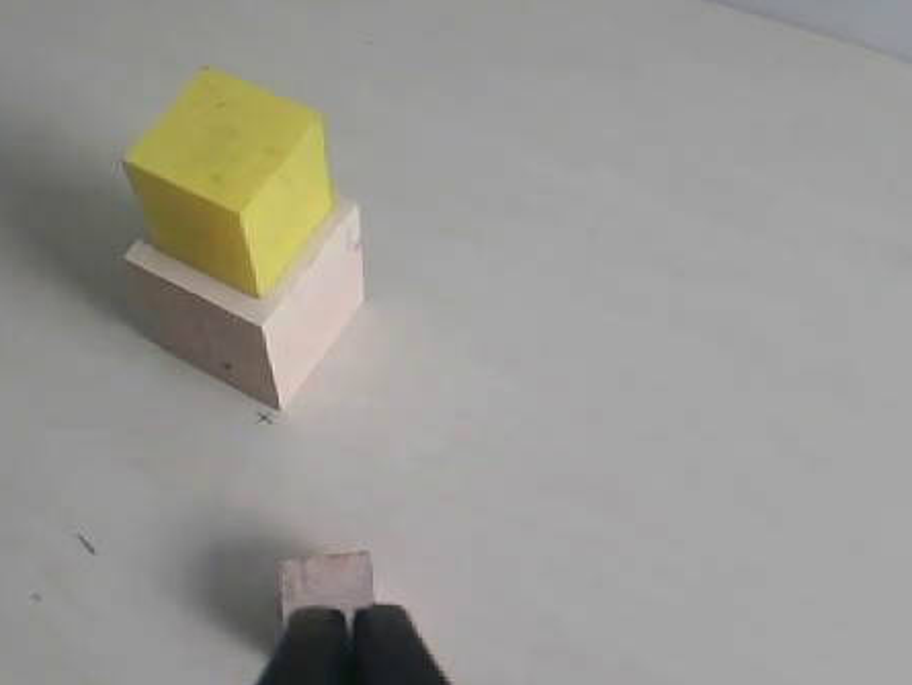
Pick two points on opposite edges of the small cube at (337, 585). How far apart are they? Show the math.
True size ≈ 4.0 cm
Edge pixels: (279, 589), (373, 584)
Size in the image = √((373 - 279)² + (589 - 584)²) = 94 px
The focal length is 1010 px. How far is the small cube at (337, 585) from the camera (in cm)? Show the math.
Depth = focal length · true size / size in the image = 1010 · 4.0 / 94 = 43.0 cm
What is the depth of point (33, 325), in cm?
54.8
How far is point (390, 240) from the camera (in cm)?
56.0
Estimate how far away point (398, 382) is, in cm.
51.6
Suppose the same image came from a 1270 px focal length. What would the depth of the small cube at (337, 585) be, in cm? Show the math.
Depth = focal length · true size / size in the image = 1270 · 4.0 / 94 = 54.0 cm
